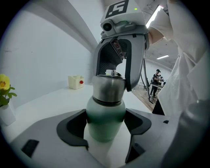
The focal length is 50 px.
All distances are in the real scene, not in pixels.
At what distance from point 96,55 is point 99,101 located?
0.324ft

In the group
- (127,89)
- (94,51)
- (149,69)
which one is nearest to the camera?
(127,89)

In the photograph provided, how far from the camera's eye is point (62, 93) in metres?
0.268

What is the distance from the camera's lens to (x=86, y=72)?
3.178ft

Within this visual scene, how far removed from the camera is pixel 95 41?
0.762 metres

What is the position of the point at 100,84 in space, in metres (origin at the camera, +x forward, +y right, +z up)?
(0.070, -0.007, -0.001)

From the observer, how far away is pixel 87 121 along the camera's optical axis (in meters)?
0.090

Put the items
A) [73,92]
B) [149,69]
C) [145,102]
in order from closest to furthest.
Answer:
[73,92]
[145,102]
[149,69]

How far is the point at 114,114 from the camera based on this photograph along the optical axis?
7.2cm

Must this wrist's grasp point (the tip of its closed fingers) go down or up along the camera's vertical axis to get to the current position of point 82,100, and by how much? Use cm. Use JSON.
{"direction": "down", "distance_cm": 3.5}

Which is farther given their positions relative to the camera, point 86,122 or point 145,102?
point 145,102

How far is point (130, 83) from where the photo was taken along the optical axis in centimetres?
5.9

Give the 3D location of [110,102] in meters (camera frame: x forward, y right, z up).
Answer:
(0.074, 0.008, -0.029)

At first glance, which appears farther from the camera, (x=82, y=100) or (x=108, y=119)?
(x=82, y=100)

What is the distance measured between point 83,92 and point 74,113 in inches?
11.66

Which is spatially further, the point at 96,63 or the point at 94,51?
the point at 94,51

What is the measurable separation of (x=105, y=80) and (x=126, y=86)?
0.099 ft

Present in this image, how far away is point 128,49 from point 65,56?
0.637 metres

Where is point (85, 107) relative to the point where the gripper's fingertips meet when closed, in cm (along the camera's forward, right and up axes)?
(8.1, -9.4, -4.8)

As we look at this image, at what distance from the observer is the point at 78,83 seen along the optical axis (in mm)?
395

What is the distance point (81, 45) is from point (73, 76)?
0.606 meters

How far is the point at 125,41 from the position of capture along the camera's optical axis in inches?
2.57

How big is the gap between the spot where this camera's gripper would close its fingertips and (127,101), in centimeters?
21.8

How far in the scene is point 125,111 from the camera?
87mm

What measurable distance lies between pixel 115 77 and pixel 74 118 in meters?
0.088

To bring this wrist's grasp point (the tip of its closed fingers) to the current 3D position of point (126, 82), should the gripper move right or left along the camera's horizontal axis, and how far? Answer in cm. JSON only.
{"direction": "right", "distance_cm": 2.1}

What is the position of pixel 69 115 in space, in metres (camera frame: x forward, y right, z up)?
(0.061, -0.058, -0.052)
